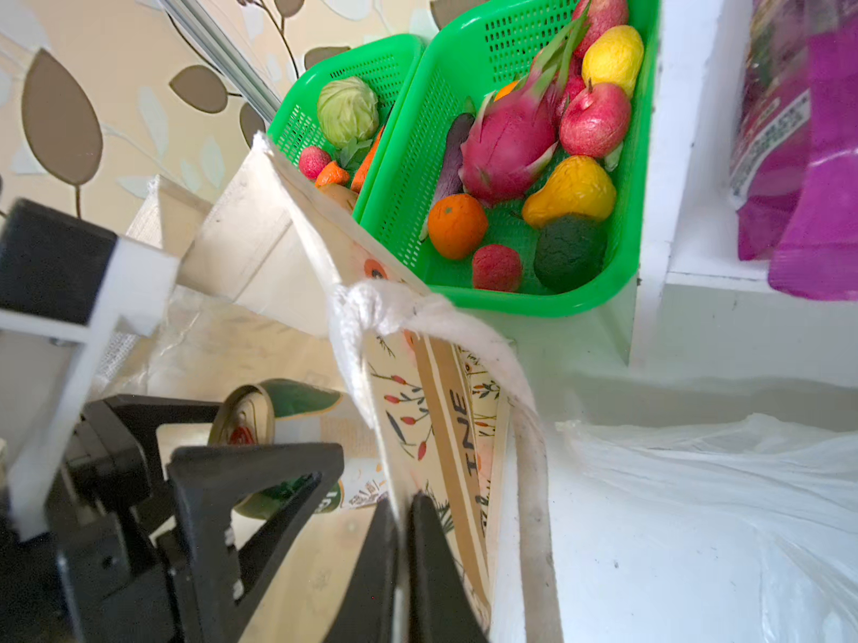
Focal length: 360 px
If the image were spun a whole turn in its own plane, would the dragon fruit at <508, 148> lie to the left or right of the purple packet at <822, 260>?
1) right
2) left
2
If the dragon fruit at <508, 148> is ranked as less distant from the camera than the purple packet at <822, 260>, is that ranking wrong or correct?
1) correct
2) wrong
2
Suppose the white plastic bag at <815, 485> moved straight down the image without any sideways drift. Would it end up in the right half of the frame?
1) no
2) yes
2
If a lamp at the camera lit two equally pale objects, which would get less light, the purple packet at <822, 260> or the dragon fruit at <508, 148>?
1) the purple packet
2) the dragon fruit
2
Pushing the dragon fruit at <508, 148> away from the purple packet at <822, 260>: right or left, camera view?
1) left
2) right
1
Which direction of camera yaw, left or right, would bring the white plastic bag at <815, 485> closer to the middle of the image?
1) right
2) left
1
